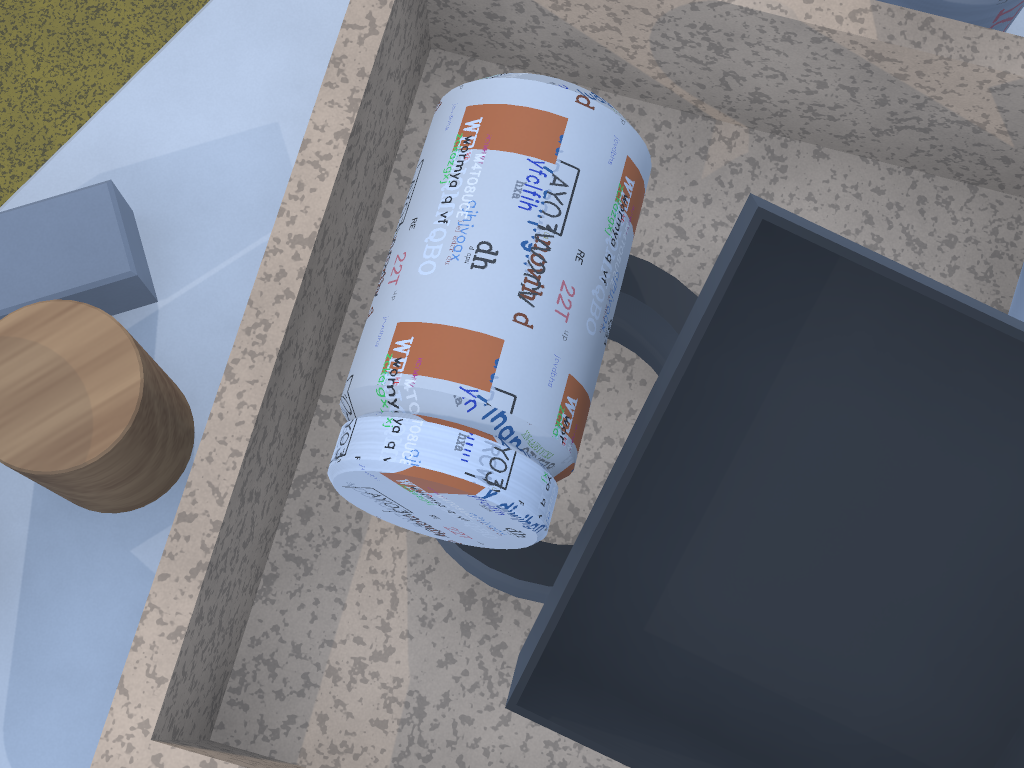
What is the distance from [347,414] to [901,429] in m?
0.141

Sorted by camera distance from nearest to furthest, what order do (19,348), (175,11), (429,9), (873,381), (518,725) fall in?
(873,381) < (19,348) < (518,725) < (429,9) < (175,11)

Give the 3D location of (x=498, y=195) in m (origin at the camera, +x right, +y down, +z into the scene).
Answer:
(-0.003, -0.046, 0.337)

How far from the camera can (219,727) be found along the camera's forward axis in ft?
1.351

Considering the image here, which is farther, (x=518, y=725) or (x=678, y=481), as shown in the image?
(x=518, y=725)

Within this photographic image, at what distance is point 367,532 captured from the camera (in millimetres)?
427

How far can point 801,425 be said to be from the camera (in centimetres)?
35.5

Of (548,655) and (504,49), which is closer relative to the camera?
(548,655)

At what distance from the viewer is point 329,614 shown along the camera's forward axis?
42.0 cm

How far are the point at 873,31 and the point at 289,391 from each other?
0.194 m

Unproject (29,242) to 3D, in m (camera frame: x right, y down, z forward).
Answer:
(-0.147, -0.043, 0.422)

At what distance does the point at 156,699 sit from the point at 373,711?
0.086 metres

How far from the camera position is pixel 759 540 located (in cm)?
36.3

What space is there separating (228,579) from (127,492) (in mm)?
51

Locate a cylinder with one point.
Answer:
[89, 408]

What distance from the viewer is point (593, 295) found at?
34.1cm

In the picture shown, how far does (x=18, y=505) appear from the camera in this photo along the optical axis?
1.414 feet

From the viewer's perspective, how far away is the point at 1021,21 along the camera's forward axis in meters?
0.476
